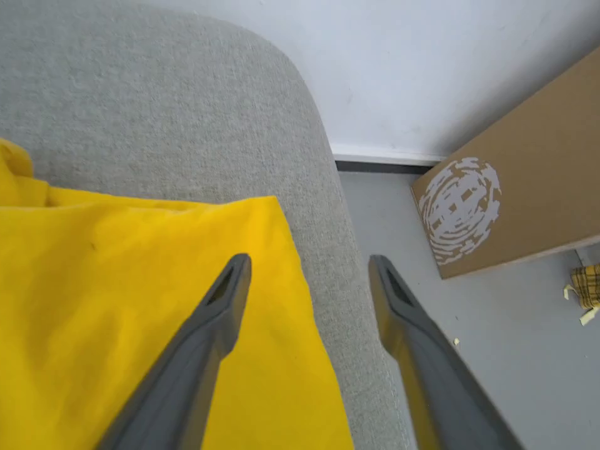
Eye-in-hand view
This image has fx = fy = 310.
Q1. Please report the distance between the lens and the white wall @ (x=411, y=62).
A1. Somewhere near 0.438 metres.

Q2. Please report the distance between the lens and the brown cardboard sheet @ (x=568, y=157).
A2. Somewhere near 0.433 metres.

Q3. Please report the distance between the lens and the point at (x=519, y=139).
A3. Somewhere near 0.495 metres.

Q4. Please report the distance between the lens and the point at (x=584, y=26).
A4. Somewhere near 0.422 metres.

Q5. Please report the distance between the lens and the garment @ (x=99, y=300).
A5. Somewhere near 0.122 metres.

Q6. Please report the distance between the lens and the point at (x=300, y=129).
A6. Somewhere near 0.248 metres.

